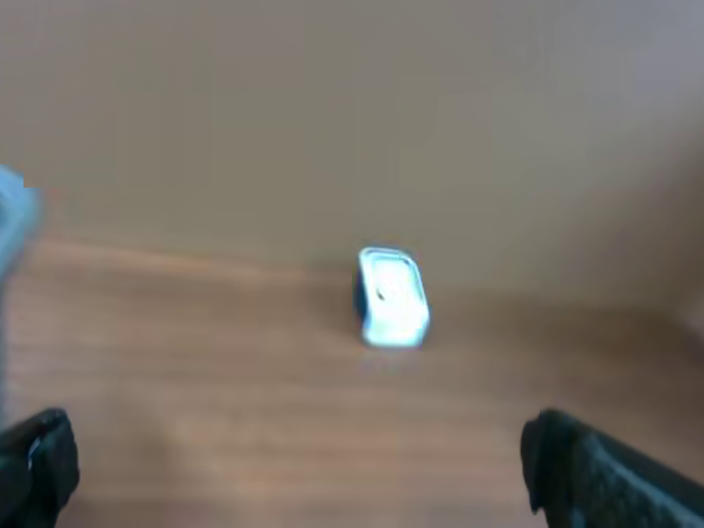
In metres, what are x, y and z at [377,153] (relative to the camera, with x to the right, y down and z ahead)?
(0.034, -0.157, 0.681)

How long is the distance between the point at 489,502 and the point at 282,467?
0.237 metres

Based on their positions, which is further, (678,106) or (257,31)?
(678,106)

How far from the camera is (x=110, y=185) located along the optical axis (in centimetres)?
62.0

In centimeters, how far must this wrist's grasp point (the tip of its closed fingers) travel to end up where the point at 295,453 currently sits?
46.0

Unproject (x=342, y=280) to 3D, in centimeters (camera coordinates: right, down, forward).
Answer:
(-1.8, 2.8, 80.5)

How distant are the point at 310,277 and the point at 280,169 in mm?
200

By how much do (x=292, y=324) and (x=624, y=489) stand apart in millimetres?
624

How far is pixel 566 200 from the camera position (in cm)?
81.0

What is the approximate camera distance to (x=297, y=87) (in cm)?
59.8

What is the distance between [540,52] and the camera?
640 millimetres

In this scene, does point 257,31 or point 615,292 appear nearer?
point 257,31

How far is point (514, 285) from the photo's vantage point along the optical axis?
0.914 meters

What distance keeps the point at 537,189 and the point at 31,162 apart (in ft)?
2.417

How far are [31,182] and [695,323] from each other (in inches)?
48.47

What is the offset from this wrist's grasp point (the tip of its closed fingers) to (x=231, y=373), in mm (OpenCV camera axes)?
(-141, 101, 484)

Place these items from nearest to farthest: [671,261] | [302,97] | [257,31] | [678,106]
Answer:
[257,31] < [302,97] < [678,106] < [671,261]

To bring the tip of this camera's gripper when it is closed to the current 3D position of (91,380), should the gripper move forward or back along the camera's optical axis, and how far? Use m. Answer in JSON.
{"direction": "forward", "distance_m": 0.412}

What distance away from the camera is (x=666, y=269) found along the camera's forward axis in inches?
38.10

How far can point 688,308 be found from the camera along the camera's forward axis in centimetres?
104.4

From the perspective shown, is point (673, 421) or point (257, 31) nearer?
point (257, 31)

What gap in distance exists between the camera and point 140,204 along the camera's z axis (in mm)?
647

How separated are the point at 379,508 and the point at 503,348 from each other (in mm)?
383

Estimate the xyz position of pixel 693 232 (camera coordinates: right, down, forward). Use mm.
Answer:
(616, -57, 919)

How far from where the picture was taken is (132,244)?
68.3 cm

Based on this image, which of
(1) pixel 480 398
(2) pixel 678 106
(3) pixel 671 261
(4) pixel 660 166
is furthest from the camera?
(3) pixel 671 261

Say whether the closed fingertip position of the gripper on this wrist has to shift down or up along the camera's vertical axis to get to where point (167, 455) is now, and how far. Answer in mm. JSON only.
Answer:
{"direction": "down", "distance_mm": 162}
